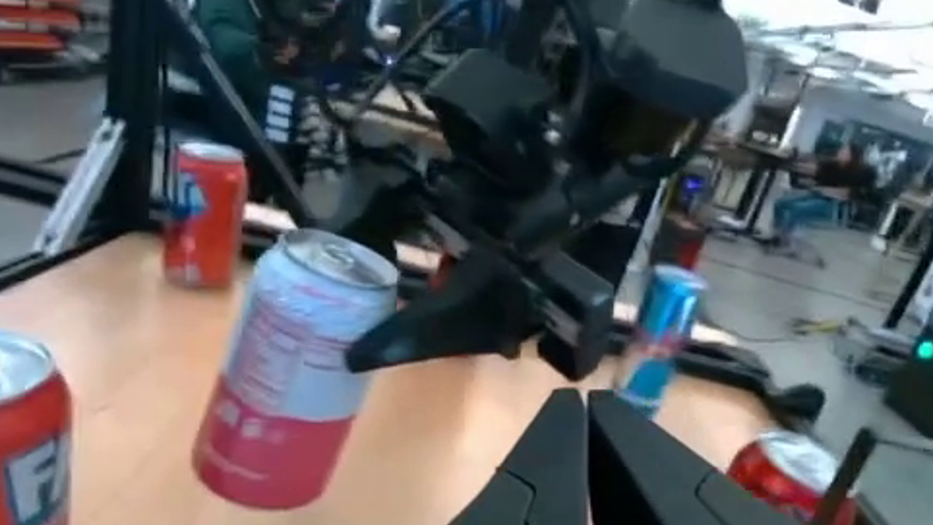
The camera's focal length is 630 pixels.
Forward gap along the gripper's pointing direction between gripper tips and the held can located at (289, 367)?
0.138 m
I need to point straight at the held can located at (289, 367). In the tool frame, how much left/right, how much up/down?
left: 0.105 m and down: 0.053 m
